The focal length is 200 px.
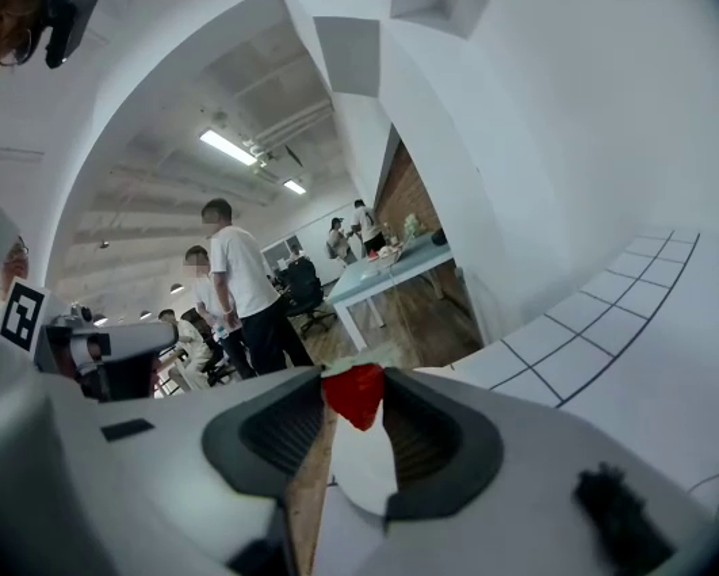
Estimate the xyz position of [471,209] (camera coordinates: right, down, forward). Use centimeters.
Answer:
(31.3, -21.1, 49.6)

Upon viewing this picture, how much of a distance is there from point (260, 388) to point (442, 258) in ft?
3.115

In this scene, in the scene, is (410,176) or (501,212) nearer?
(501,212)

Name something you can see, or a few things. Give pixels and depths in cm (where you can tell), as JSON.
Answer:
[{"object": "plate", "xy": [362, 466]}, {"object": "strawberry", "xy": [356, 395], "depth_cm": 10.2}]

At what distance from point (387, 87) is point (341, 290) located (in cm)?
92.3

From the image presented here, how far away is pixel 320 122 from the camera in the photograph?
9.279 ft

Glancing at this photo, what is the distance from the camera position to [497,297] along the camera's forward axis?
1.877 ft

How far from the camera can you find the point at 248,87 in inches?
58.18

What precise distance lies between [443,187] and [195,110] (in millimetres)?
2953

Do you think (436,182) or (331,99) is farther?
(331,99)

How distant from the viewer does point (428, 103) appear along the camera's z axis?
39.4 cm

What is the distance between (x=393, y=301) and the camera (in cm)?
278.9

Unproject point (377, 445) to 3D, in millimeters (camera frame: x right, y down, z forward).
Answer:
(17, 150, 172)

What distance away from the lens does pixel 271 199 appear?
4.949 metres

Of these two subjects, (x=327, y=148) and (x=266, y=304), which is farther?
(x=327, y=148)

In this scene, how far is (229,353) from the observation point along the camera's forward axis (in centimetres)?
169.7

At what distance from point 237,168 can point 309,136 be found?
168.5 centimetres

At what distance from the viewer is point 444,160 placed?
49.7 cm
